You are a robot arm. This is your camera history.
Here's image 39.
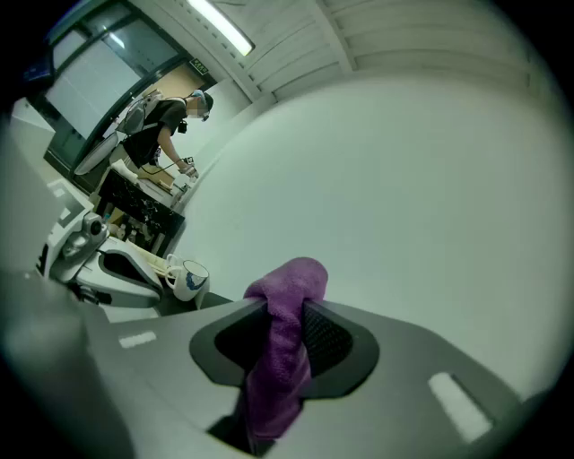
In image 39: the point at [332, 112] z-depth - 0.46 meters.
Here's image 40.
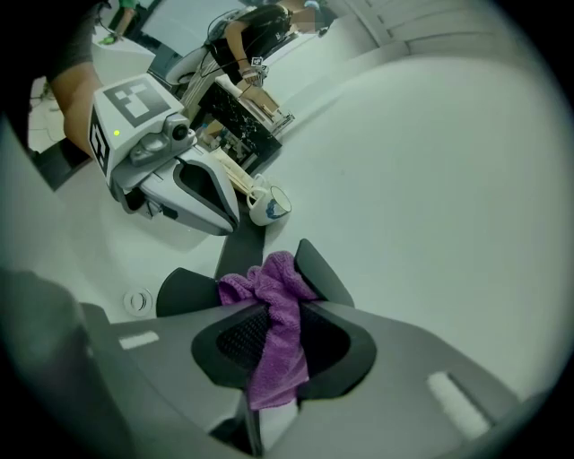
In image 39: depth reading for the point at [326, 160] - 0.31 meters.
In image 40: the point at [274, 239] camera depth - 0.33 meters.
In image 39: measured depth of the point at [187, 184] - 1.00 meters.
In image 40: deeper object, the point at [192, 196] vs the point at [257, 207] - The point at [257, 207].
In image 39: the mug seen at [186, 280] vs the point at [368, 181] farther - The mug seen at [186, 280].
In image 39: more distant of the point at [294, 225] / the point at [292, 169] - The point at [292, 169].
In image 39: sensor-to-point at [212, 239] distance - 0.41 meters.
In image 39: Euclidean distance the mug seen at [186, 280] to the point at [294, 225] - 0.29 meters.
